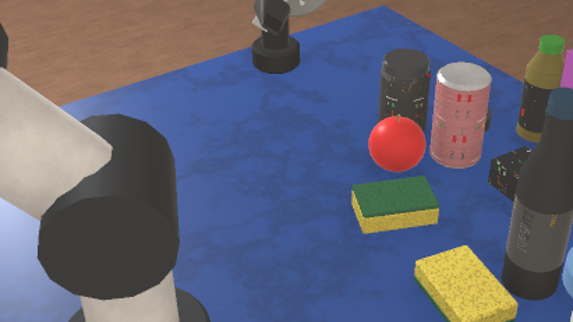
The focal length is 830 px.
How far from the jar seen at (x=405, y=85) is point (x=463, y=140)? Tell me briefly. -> About 10.4 cm apart.
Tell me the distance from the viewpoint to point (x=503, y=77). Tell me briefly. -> Somewhere near 123.2 cm.
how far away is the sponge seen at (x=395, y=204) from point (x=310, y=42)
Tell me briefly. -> About 46.8 cm.
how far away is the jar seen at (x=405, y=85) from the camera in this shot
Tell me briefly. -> About 104.9 cm.
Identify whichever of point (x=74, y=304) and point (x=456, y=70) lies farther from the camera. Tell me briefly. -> The farther one is point (x=456, y=70).
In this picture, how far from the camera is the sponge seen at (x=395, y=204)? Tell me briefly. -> The depth is 94.1 cm.
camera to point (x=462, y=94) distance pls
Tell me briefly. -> It's roughly 97.6 cm from the lens.
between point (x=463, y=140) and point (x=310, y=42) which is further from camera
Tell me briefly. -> Point (x=310, y=42), I'd say.
